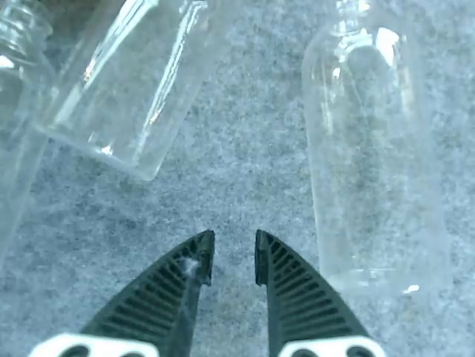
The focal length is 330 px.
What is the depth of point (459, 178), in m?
0.144
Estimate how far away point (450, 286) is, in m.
0.139
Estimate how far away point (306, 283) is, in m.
0.096
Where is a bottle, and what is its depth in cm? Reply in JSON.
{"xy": [383, 245], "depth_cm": 13.8}
